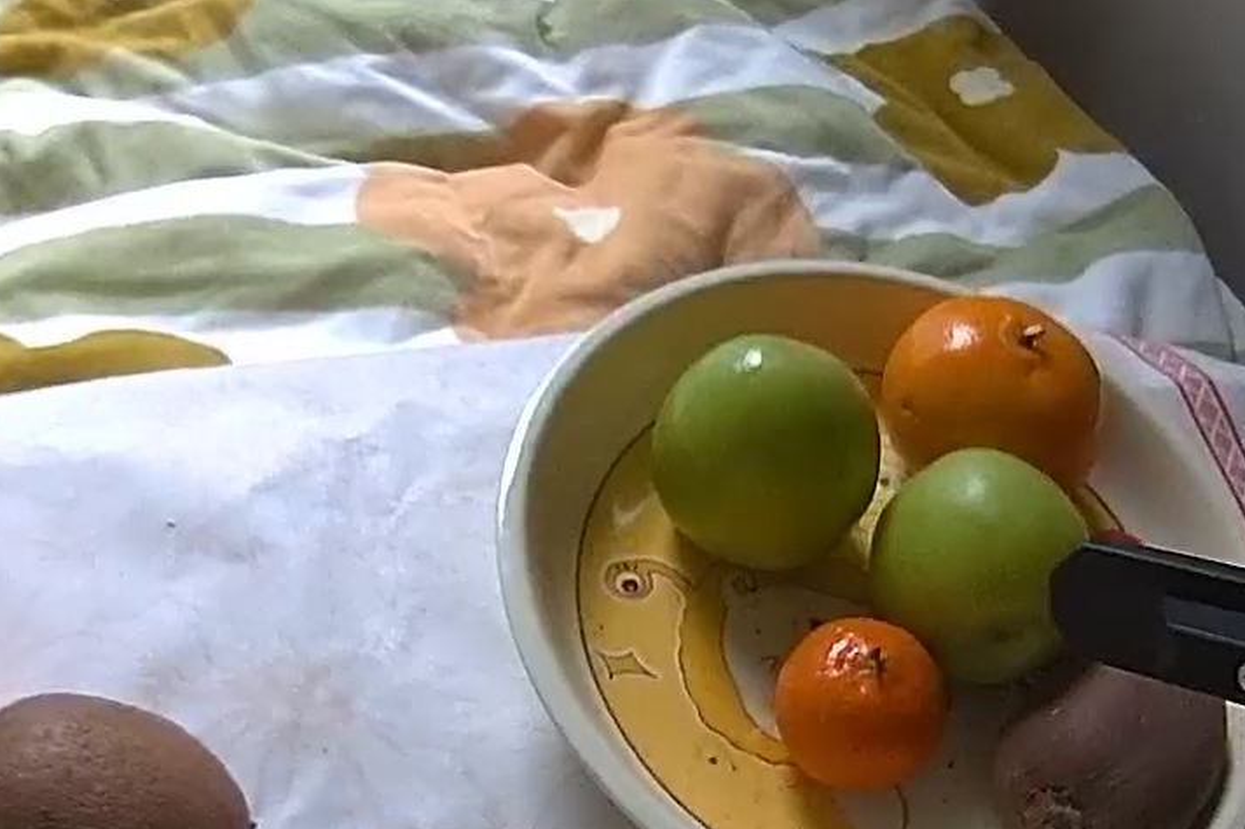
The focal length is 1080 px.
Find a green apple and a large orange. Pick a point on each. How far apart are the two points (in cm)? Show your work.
Green apple: pixel (762, 442), depth: about 23.0 cm
Large orange: pixel (983, 372), depth: about 24.2 cm
Difference across the image: about 6.3 cm
Depth difference = 24.2 - 23.0 = 1.2 cm
Total distance = sqrt(difference across the image^2 + depth difference^2) = sqrt(6.3^2 + 1.2^2) = 6.4 cm
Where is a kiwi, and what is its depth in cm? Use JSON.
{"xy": [102, 789], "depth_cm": 18.5}
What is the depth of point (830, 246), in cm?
61.8
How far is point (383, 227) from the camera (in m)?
0.605
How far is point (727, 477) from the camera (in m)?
0.234
